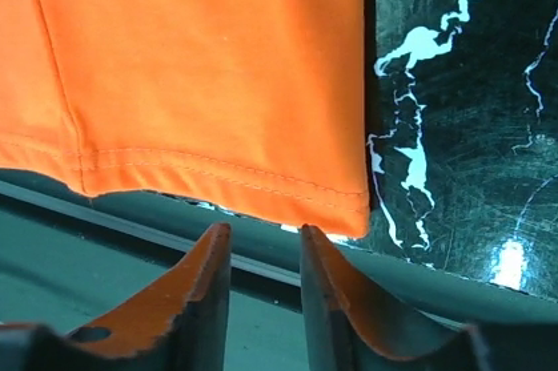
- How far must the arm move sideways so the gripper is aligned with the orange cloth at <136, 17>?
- left 4.2 centimetres
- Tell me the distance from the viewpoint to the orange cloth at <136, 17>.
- about 17.1 centimetres
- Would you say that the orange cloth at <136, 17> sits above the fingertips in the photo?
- yes
